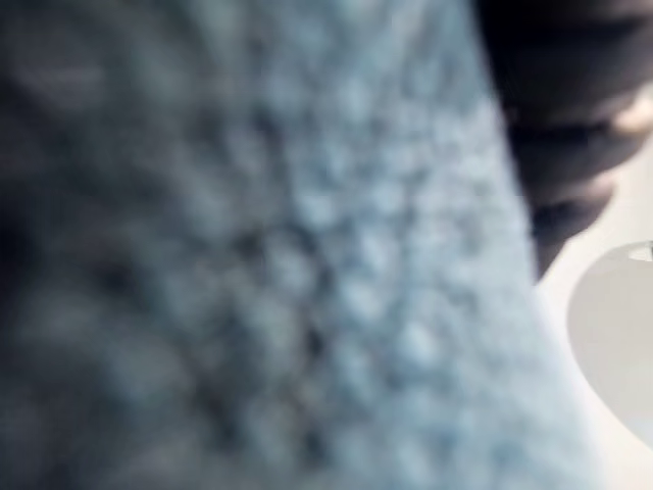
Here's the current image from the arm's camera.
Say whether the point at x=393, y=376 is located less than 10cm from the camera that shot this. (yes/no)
yes

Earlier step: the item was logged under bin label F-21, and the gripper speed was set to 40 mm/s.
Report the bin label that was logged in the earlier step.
The bin label logged earlier was F-21.

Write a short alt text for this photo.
A blurry close-up of a textured blue-grey surface, with a dark ridged object and a pale rounded shape at the right.

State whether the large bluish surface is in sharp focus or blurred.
Blurred

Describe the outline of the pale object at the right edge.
Rounded, curved outline

